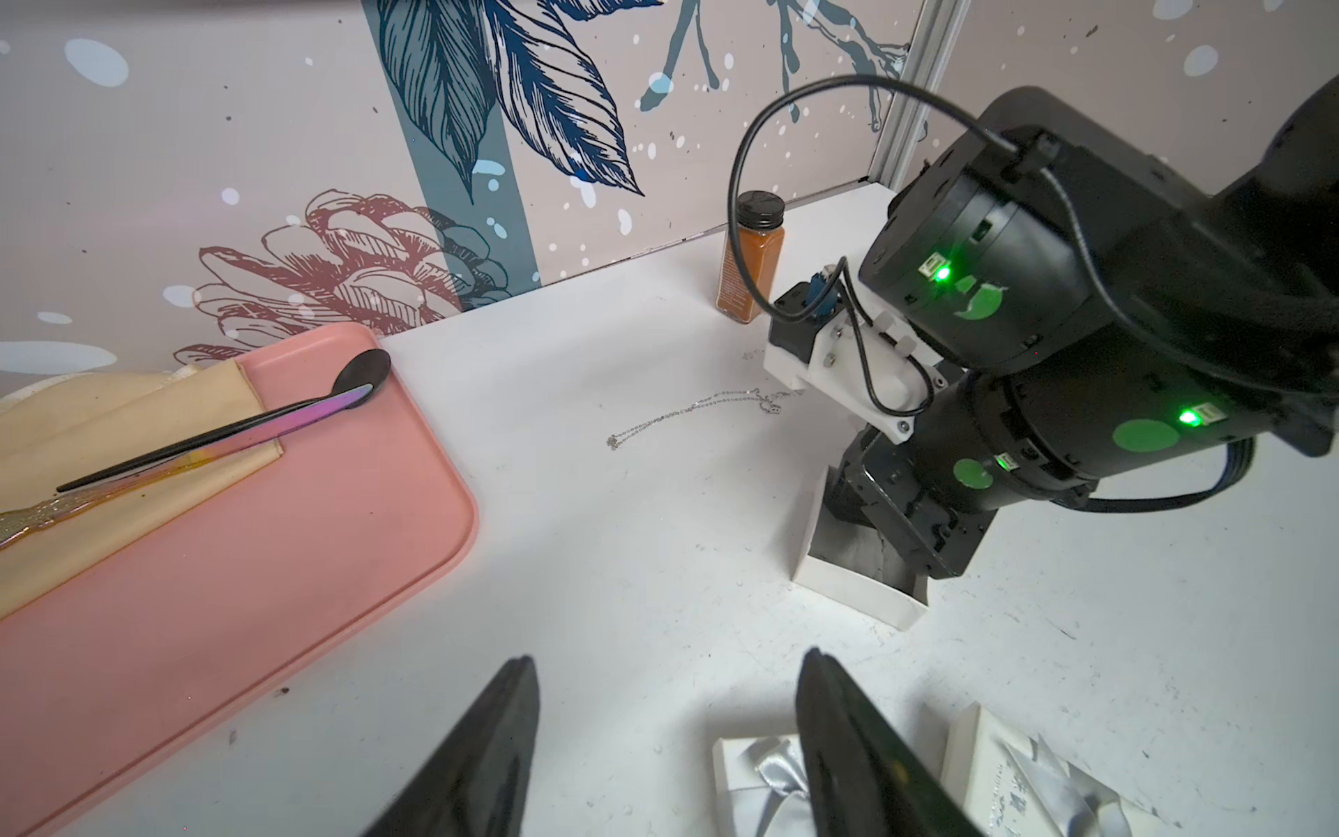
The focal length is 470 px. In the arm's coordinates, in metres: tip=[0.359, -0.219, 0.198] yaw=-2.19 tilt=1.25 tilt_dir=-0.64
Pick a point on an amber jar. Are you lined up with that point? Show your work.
Amber jar: at (760, 204)
Going straight down, the gripper lands at: (647, 807)
Error right in the image ≈ 0.085 m
Error up in the image ≈ 0.368 m
Image right, in the arm's axes = (cos(yaw), sin(yaw)) = (cos(-2.19), sin(-2.19)) = (-0.580, -0.814)
Image up, in the arm's axes = (-sin(yaw), cos(yaw)) = (0.814, -0.580)
Move = error right · image right + error up · image up = 0.085 · (-0.580, -0.814) + 0.368 · (0.814, -0.580) = (0.250, -0.283) m
Target = tip + move = (0.359, -0.219) + (0.250, -0.283) = (0.609, -0.502) m
Length of the move = √(0.250² + (-0.283)²) = 0.378 m
Lined up (within 0.02 m)? 0.378 ≥ 0.02, so no
